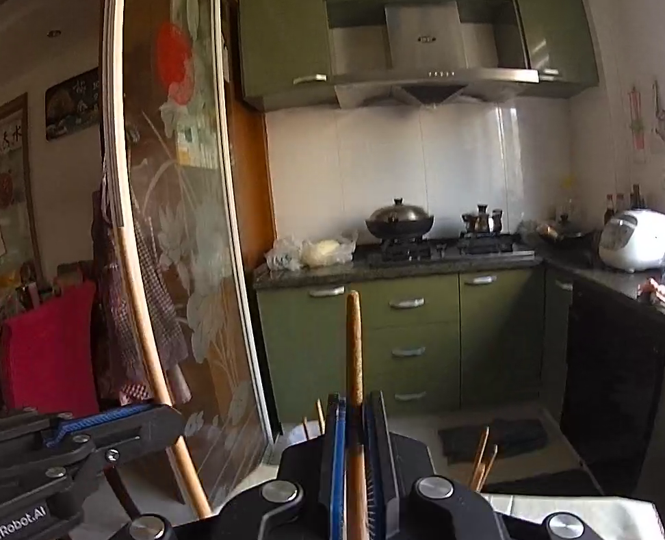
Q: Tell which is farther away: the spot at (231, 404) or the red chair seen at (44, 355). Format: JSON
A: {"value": "spot at (231, 404)"}
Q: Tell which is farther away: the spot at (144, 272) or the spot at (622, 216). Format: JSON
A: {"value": "spot at (622, 216)"}
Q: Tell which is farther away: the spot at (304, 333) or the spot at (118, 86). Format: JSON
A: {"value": "spot at (304, 333)"}
